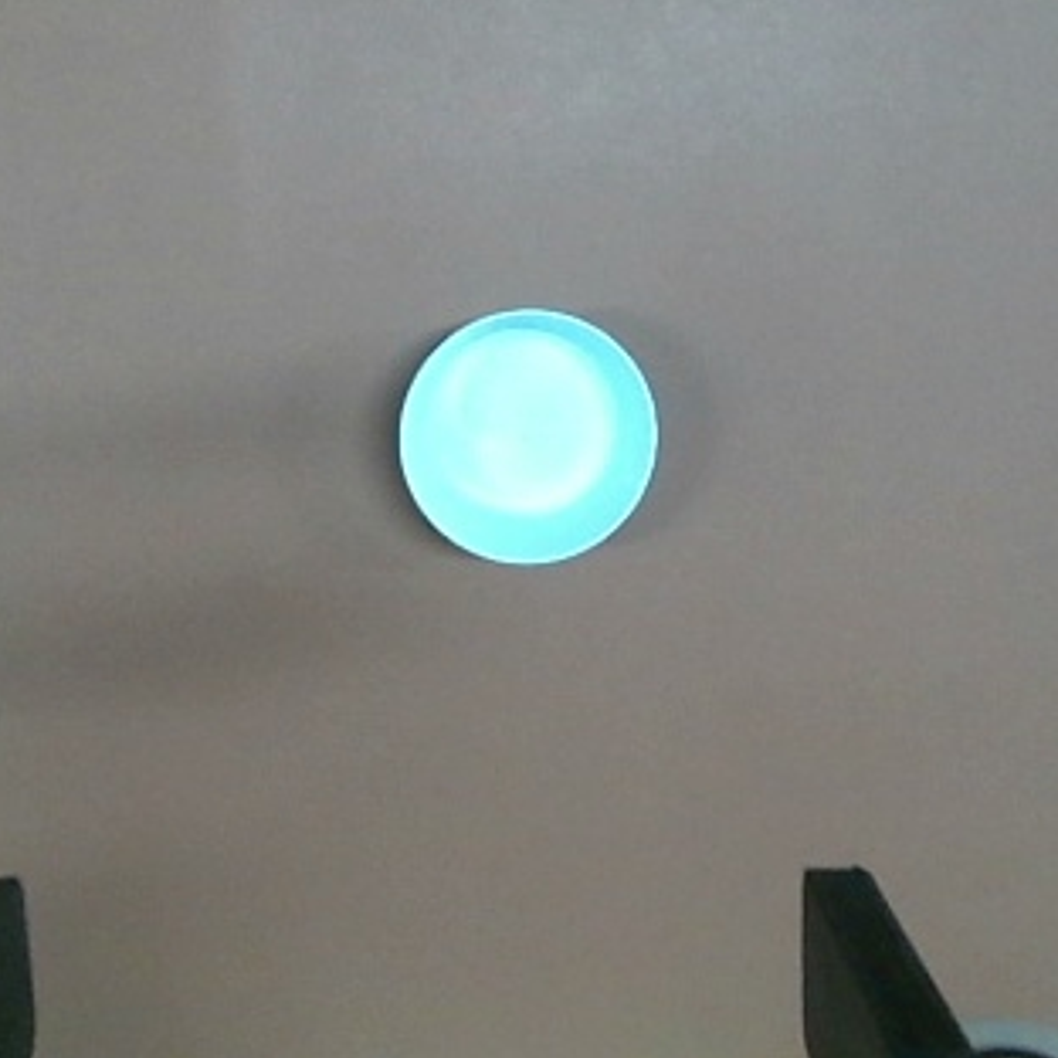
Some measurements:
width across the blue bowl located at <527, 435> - 4.9 inches.
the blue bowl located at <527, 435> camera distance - 25.5 inches.
